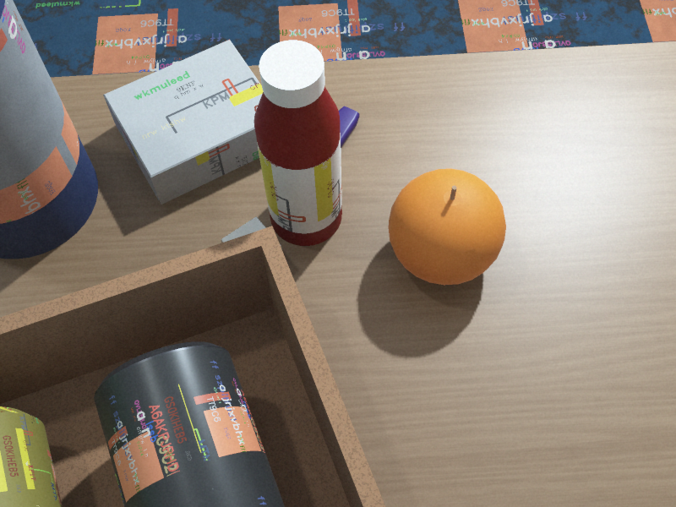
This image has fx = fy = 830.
Measured from the camera, the farther of the surface at [182, 352] and the box @ [190, 120] is the box @ [190, 120].
Measured from the camera, the farther of the surface at [641, 123] and the bottle @ [299, 144] is the surface at [641, 123].
Measured from the camera, the farther of the surface at [215, 55] and the surface at [313, 99] is the surface at [215, 55].
Measured from the camera, the farther of the surface at [194, 222] and the surface at [236, 269] is the surface at [194, 222].
